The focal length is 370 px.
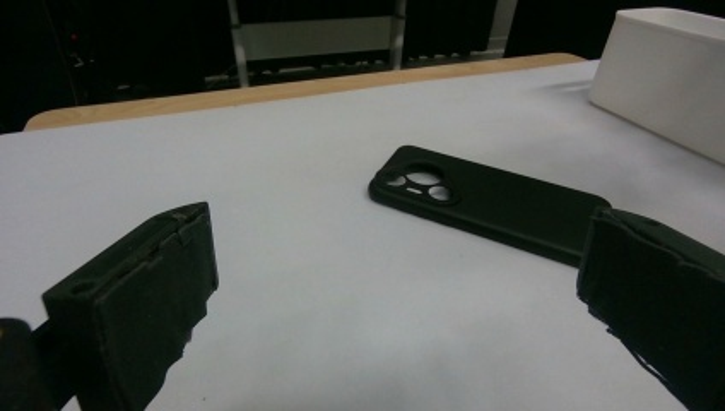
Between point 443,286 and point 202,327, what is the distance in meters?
0.129

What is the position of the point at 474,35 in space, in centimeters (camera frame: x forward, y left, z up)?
(244.1, -73.9, 112.8)

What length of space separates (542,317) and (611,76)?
13.08 inches

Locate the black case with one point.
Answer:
[488, 201]

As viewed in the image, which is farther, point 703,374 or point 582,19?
point 582,19

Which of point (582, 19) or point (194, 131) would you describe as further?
point (582, 19)

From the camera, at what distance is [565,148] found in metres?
0.346

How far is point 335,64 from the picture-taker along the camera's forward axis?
7.027 ft

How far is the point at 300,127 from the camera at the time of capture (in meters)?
0.353

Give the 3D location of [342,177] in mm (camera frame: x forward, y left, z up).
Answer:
(292, 15, 23)

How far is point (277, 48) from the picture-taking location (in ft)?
5.351

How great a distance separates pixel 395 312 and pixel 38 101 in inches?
54.91

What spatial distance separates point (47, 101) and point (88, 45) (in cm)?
63.8

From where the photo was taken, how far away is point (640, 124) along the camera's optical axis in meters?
0.385

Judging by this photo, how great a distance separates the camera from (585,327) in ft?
0.634

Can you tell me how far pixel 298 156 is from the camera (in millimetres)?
311

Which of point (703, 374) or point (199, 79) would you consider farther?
point (199, 79)

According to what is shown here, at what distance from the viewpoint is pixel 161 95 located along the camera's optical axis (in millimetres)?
1671
